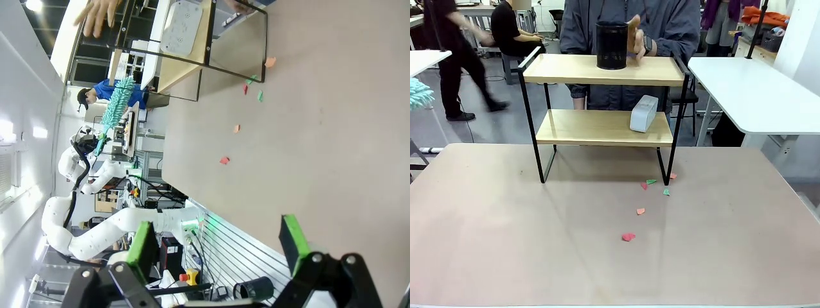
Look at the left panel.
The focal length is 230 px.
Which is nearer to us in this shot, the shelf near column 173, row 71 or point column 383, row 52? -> point column 383, row 52
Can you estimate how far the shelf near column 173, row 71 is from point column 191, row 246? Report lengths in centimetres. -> 82.3
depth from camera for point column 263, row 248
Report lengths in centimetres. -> 67.5
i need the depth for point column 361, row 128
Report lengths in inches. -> 11.5
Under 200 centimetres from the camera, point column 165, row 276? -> yes
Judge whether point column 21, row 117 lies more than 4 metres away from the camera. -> no
